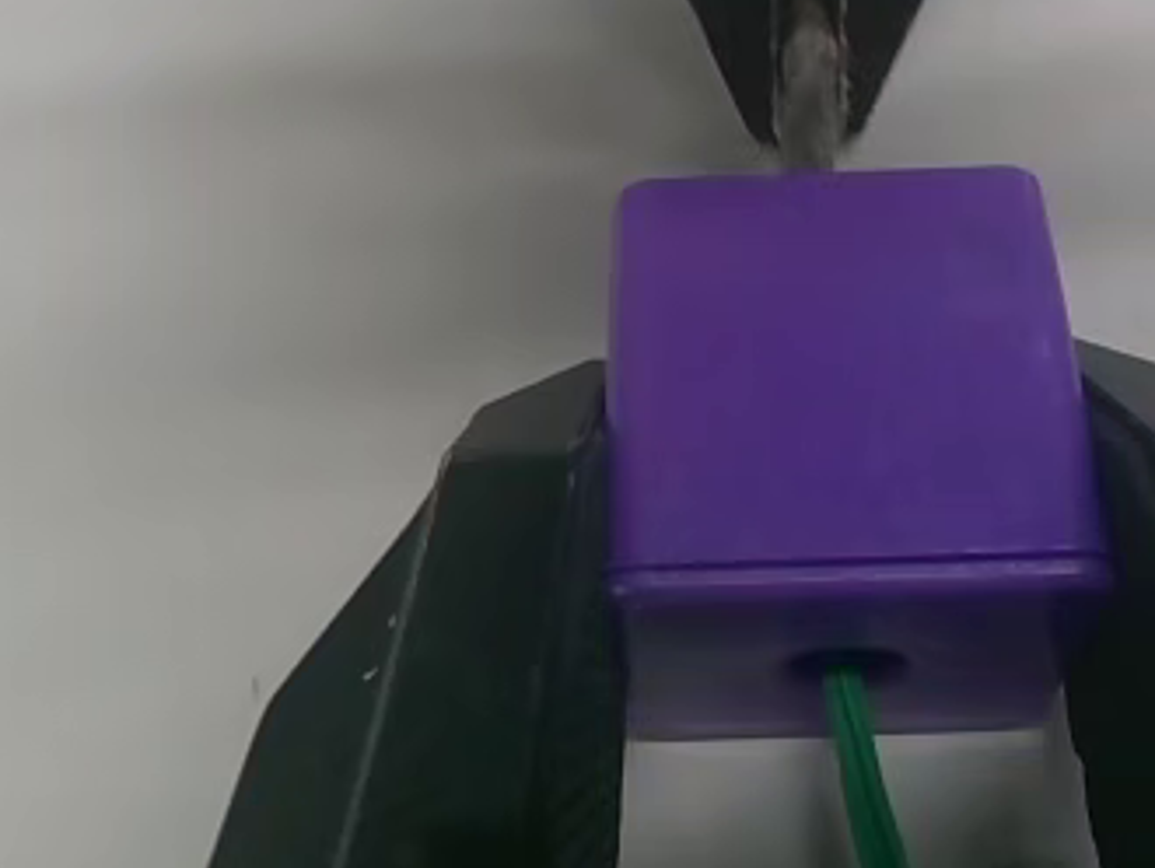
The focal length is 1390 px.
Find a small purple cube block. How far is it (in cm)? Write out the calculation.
Pixel: (848, 372)
Edge pixels: (850, 171), (863, 672)
Span in pixels = sqrt((863 - 850)^2 + (672 - 171)^2) = 501 px
Physical span ≈ 3.2 cm
Distance = focal length * physical span / span in pixels = 1390 * 3.2 / 501 = 8.9 cm
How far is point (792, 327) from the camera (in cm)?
8.4
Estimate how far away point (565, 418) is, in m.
0.082
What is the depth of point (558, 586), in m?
0.067
